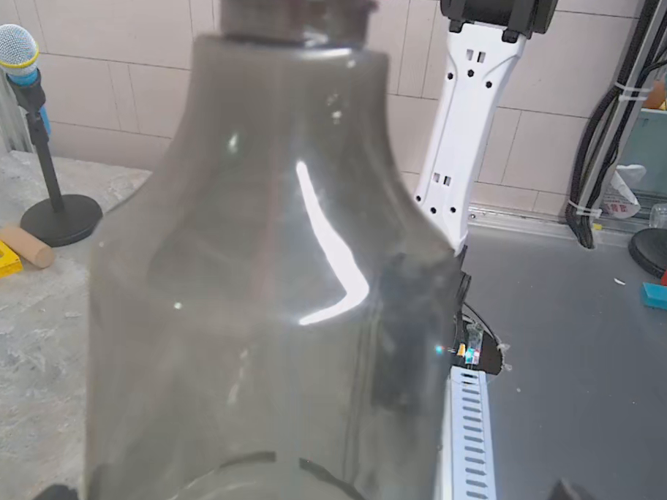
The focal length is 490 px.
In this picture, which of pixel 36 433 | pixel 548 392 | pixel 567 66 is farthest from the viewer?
pixel 567 66

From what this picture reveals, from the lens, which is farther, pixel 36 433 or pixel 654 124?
pixel 654 124

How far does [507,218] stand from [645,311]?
219 millimetres

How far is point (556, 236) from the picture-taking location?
0.76 meters

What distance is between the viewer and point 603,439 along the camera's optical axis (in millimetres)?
515

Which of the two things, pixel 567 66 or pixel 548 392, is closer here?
pixel 548 392

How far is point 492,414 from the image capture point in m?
0.53

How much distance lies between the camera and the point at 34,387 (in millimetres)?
509

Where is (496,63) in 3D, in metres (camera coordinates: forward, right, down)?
(0.419, 0.139, -0.150)

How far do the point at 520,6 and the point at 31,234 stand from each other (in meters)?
0.66

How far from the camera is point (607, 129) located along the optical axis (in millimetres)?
672

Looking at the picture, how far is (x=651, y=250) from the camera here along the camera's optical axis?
717mm

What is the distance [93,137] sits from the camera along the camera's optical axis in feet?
2.83

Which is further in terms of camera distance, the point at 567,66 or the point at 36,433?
the point at 567,66

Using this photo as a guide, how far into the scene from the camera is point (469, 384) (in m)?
0.55

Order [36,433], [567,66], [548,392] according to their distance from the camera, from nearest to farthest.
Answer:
1. [36,433]
2. [548,392]
3. [567,66]

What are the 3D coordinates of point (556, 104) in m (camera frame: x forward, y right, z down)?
(0.702, 0.316, -0.196)

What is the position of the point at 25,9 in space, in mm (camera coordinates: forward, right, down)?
(751, -495, -362)

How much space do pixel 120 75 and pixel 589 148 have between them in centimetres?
73.5

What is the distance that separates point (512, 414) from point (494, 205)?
369 millimetres

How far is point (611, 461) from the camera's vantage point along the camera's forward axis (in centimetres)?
50.0

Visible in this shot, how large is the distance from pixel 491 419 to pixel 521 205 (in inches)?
15.27
